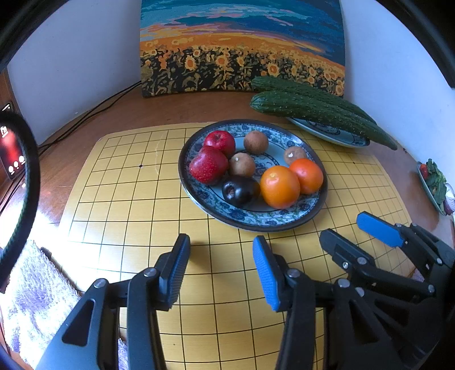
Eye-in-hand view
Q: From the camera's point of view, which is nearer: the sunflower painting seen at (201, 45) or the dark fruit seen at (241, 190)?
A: dark fruit
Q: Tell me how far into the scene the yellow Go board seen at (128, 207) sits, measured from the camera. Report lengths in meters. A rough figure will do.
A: 0.14
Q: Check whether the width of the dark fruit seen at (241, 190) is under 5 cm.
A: yes
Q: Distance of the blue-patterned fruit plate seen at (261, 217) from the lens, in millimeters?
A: 135
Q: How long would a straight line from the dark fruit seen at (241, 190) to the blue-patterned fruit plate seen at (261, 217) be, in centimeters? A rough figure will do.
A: 3
